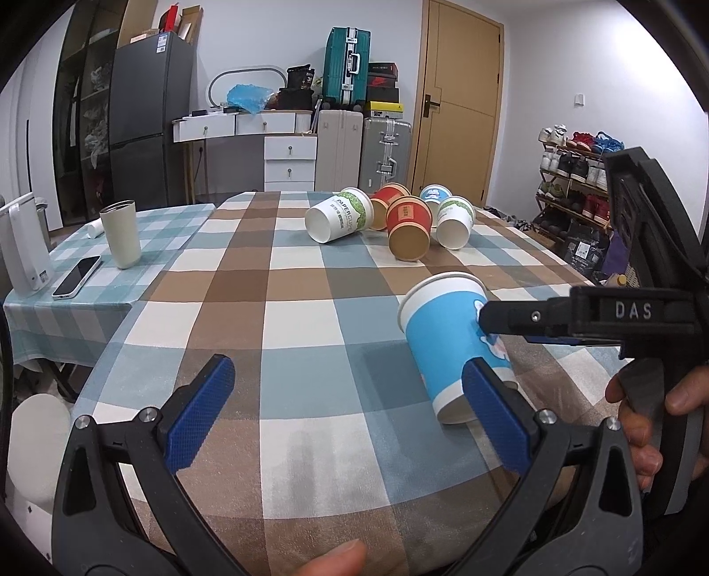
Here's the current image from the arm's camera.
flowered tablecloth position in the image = No flowered tablecloth visible
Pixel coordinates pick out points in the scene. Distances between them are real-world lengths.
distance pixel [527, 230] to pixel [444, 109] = 1419 mm
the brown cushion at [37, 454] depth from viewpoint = Not found
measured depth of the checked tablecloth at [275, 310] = 268 mm
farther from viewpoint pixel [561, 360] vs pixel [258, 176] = Pixel [258, 176]
